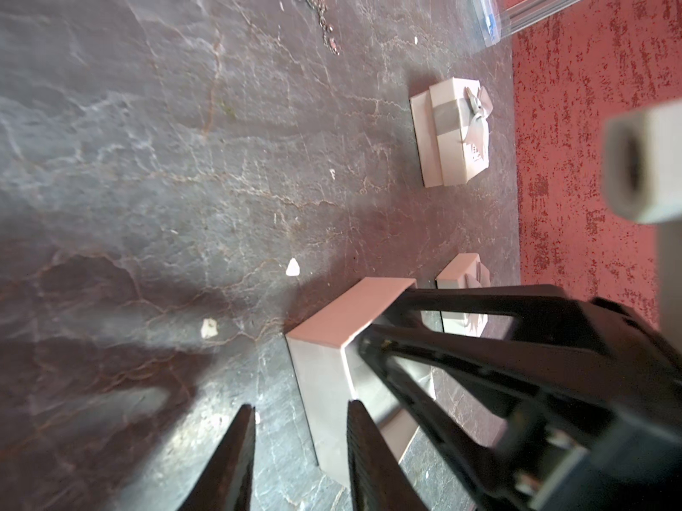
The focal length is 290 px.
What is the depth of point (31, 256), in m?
0.075
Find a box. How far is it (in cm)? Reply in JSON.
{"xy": [451, 112], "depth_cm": 22.3}
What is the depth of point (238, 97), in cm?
12.2
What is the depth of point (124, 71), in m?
0.092
